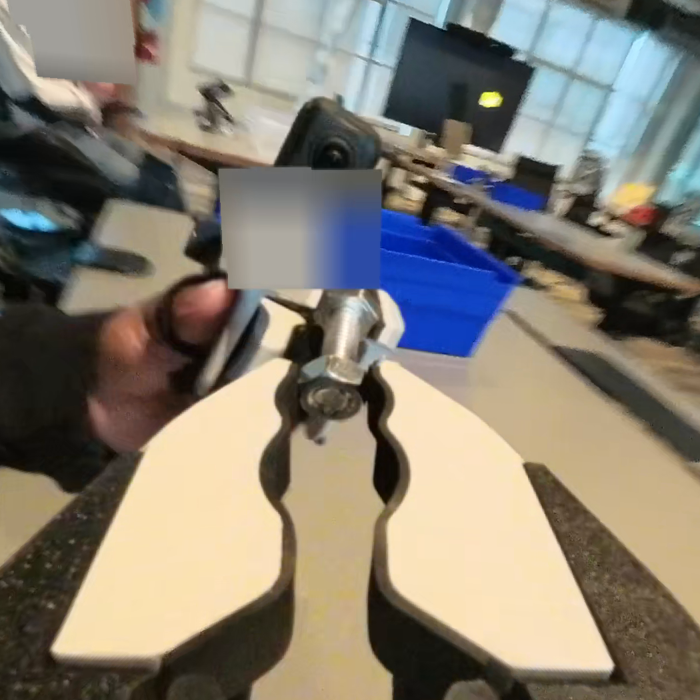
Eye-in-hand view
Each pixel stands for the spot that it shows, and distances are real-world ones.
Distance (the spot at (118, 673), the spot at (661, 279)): 2.90 metres.
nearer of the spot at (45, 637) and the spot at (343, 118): The spot at (45, 637).
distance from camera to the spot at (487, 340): 0.71 metres.
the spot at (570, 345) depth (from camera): 0.79 metres.
